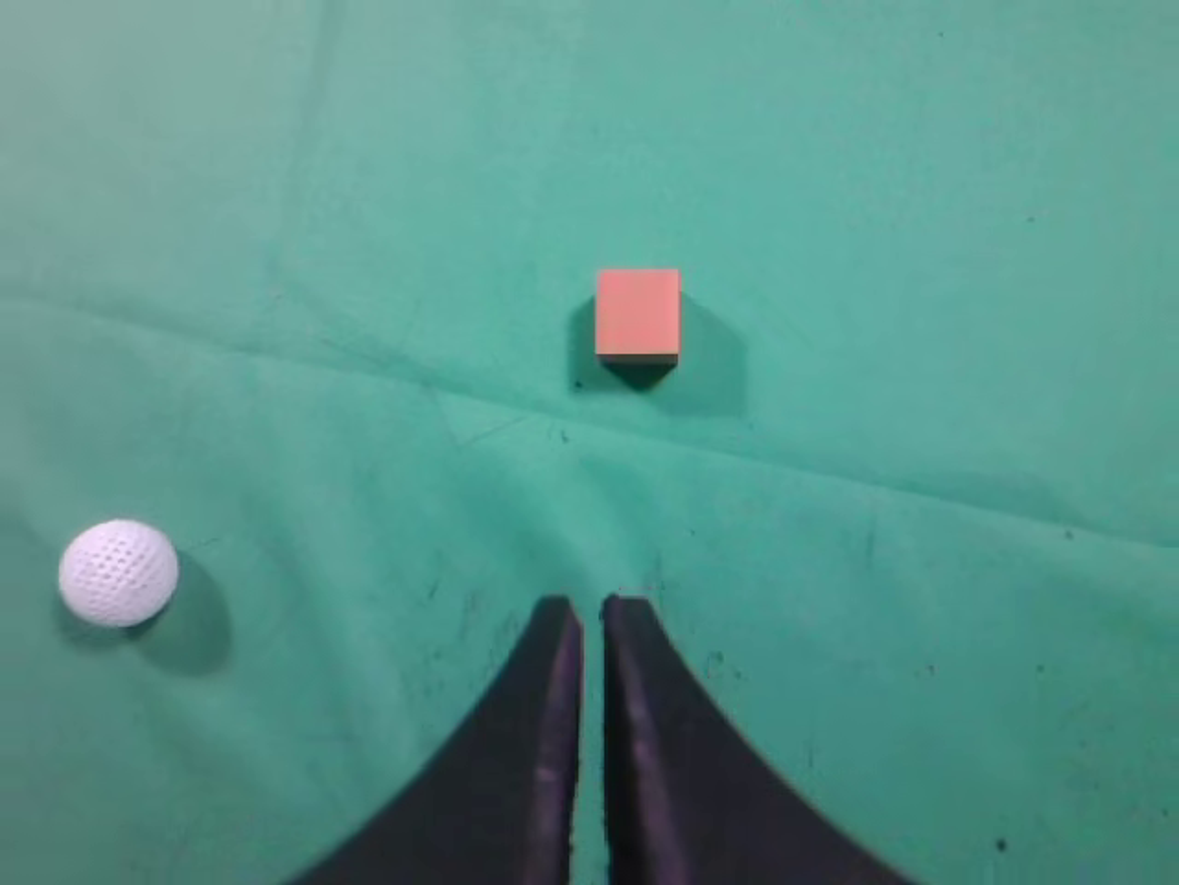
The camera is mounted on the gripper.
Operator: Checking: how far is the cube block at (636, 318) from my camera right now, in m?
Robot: 0.340 metres
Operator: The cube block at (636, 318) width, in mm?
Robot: 32 millimetres
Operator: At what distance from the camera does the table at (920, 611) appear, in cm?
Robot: 35.0 centimetres
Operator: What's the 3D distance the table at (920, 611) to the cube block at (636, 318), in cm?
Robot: 15.7 centimetres
